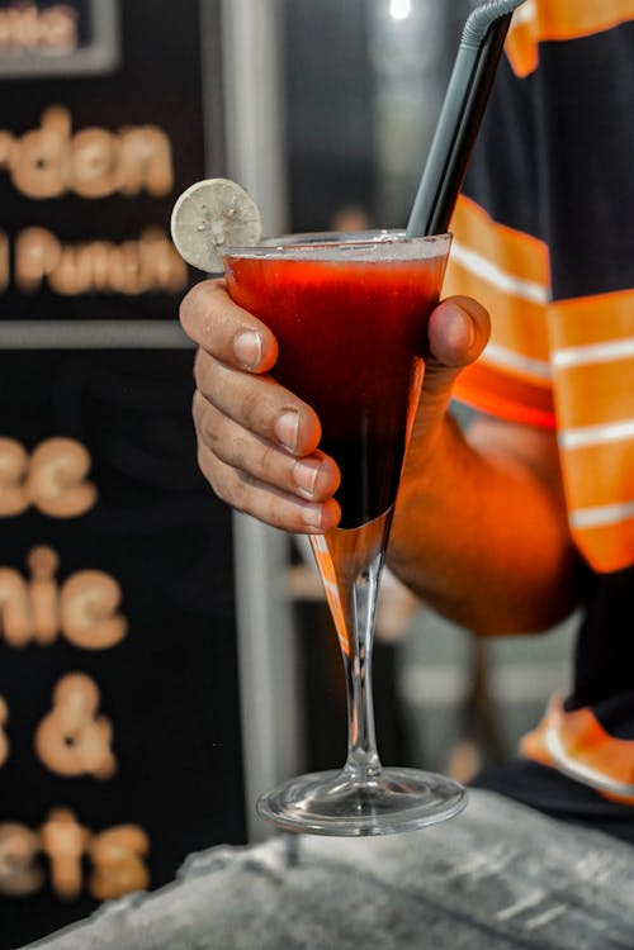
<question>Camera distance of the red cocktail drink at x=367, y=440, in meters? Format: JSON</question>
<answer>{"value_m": 0.725}</answer>
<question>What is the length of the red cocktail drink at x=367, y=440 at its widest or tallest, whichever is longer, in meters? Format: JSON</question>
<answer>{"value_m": 0.200}</answer>
